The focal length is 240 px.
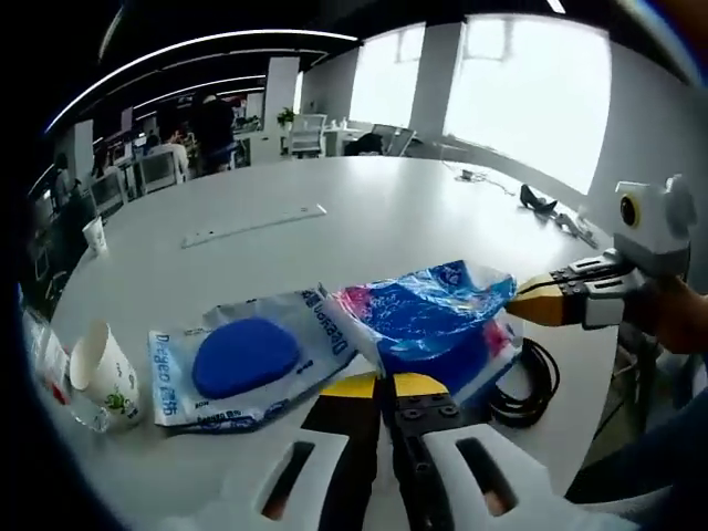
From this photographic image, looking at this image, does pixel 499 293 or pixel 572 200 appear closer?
pixel 499 293

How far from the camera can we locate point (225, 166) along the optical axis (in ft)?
6.391

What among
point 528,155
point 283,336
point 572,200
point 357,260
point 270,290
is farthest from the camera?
point 528,155

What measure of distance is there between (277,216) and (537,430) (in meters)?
0.527

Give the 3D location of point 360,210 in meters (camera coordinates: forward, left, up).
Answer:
(0.486, 0.036, 0.132)

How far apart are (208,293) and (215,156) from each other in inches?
94.07

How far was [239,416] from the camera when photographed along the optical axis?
0.138 m

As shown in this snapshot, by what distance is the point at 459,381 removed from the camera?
0.127 m

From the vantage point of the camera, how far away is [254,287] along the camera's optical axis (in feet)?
0.885

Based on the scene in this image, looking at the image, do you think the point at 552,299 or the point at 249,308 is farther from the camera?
the point at 249,308

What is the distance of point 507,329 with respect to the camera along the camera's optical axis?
15.0 centimetres

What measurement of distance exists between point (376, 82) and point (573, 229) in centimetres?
372.5

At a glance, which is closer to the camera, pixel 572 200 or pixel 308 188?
pixel 308 188

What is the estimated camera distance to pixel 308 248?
0.352 meters

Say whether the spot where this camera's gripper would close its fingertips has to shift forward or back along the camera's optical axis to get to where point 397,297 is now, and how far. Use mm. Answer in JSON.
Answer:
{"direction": "forward", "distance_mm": 24}

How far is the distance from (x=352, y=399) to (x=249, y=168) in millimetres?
946

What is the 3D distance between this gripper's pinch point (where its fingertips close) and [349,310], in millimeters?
33

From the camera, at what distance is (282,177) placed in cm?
64.8

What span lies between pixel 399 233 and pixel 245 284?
27.7 cm

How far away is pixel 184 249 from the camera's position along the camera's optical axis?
1.018ft

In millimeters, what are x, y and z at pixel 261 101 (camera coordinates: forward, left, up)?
(3879, 2696, 4011)

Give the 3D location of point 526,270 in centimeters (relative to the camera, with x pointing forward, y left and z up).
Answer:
(38.5, -28.6, 0.4)

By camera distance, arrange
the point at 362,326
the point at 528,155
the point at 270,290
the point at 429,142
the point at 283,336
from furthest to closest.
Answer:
the point at 429,142 > the point at 528,155 > the point at 270,290 > the point at 283,336 > the point at 362,326

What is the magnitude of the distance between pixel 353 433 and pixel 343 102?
489.3cm

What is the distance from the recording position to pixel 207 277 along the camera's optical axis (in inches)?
10.56

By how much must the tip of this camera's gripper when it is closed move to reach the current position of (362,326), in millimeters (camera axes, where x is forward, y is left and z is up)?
(1, 5, 21)

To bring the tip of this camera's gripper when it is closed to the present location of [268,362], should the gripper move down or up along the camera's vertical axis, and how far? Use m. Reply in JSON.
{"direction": "down", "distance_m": 0.030}
